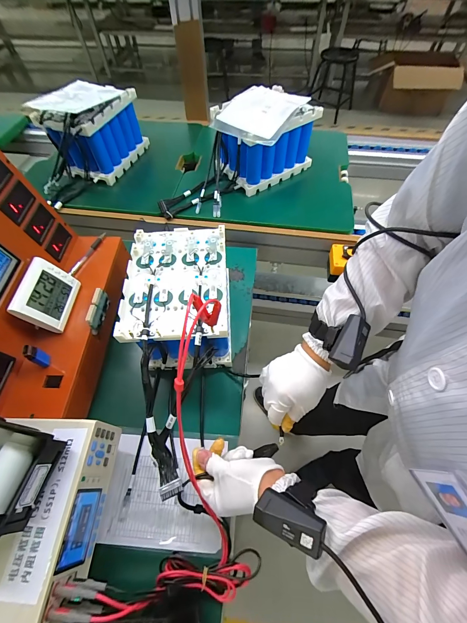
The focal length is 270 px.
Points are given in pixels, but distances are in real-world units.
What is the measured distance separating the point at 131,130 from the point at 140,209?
0.223m

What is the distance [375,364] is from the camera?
21.79 inches

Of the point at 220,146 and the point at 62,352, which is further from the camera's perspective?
the point at 220,146

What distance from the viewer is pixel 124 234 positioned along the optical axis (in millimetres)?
794

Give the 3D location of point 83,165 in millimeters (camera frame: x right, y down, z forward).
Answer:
(-436, -422, 789)

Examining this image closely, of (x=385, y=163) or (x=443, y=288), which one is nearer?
(x=443, y=288)

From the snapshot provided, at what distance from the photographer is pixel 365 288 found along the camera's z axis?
368mm

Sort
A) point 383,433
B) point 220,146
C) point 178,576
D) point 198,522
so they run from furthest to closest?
point 220,146 > point 383,433 > point 198,522 > point 178,576

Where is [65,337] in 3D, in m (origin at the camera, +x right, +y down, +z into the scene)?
(-0.320, 0.050, 0.518)

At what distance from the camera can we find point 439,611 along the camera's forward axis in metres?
0.215

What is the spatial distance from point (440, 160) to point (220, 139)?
58.5 centimetres

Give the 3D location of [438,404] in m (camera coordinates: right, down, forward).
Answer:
(0.182, 0.082, 0.242)

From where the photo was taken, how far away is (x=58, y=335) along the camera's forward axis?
0.513 metres

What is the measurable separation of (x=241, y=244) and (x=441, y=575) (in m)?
0.691

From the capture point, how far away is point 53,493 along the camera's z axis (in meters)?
0.345

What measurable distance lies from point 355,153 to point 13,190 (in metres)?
1.003

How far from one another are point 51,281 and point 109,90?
0.620 metres

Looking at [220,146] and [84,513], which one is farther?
[220,146]

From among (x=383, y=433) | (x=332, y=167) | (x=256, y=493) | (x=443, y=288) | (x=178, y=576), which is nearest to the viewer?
(x=443, y=288)

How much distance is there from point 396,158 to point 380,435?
0.937 metres

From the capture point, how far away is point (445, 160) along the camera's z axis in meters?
0.267

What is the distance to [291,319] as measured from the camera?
3.463 feet

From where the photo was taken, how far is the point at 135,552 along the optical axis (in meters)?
0.416
